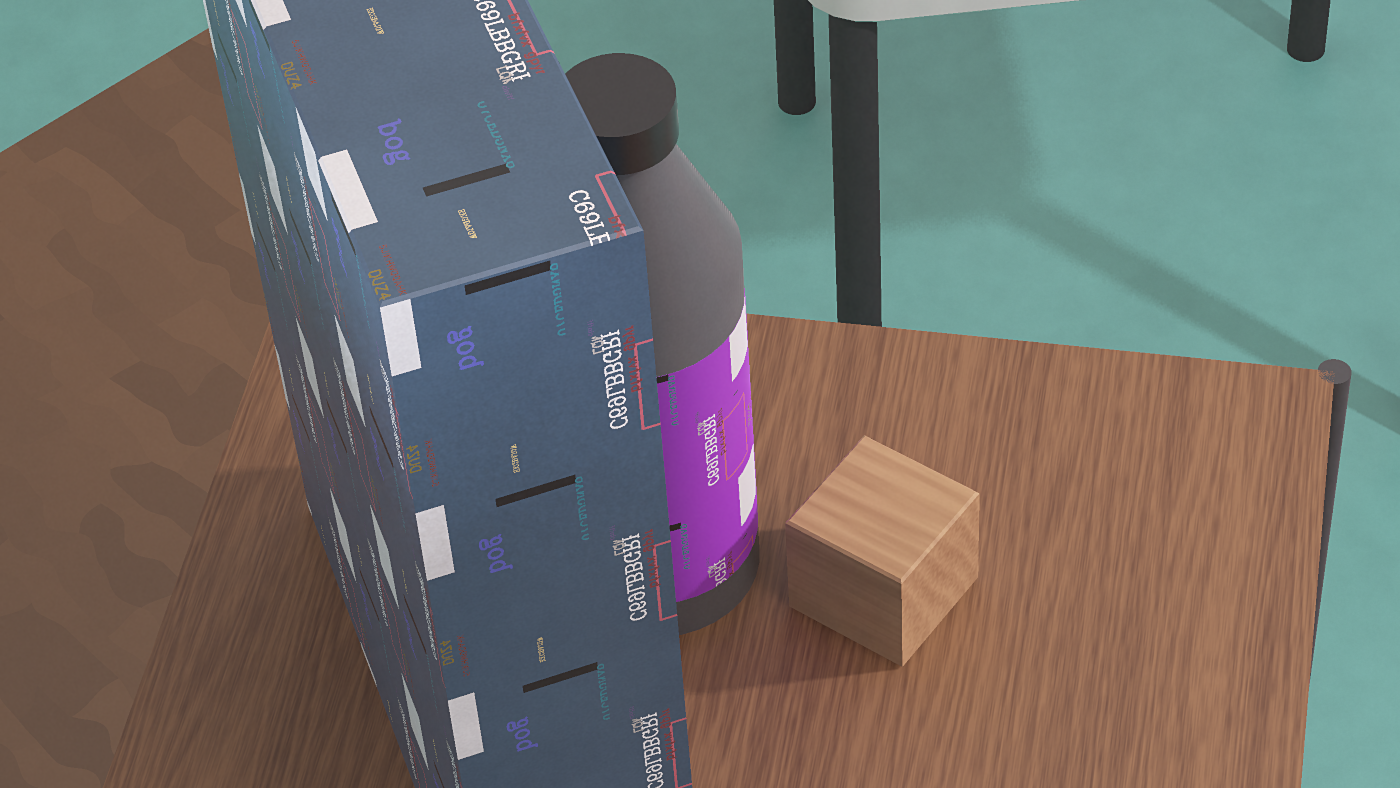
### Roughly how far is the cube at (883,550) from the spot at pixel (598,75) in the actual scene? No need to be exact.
0.16 m

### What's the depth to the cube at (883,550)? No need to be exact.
0.93 m

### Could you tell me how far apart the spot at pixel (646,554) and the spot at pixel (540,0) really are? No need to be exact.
1.91 m

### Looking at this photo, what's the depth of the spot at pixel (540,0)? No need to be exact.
2.65 m

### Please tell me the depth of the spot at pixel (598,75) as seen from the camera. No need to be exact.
0.86 m

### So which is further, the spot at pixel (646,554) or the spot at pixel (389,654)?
the spot at pixel (389,654)

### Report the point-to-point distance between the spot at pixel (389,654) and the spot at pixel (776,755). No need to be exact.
0.11 m

